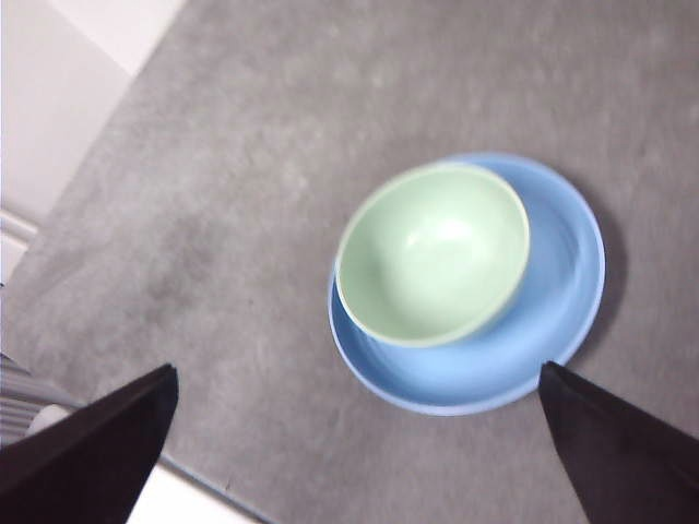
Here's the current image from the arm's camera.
1. To reach the bowl located at (433, 253), which vertical direction in the picture must the plate located at (484, 371) travel?
a. up b. down
a
2. Relative to the gripper, is the bowl located at (433, 253) positioned on the left or the right in this image?
a. left b. right
b
3. Looking at the picture, is the plate located at (484, 371) to the right or to the left of the fingertips?
a. left b. right
b
